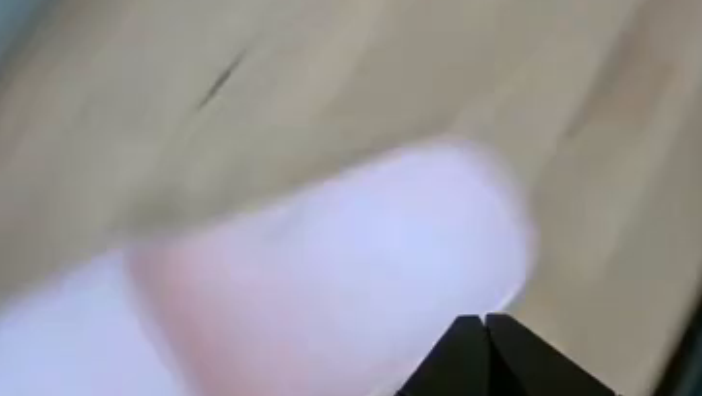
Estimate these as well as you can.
Along the camera's viewing axis, the point at (551, 373) is 7.6 cm out.
Along the camera's viewing axis, the point at (660, 235) is 27.6 cm out.
Along the camera's viewing axis, the point at (402, 237) is 22.9 cm out.
Along the camera's viewing axis, the point at (20, 224) is 24.6 cm out.
Along the camera's viewing axis, the point at (165, 117) is 25.8 cm out.
Along the camera's viewing axis, the point at (410, 88) is 27.1 cm out.
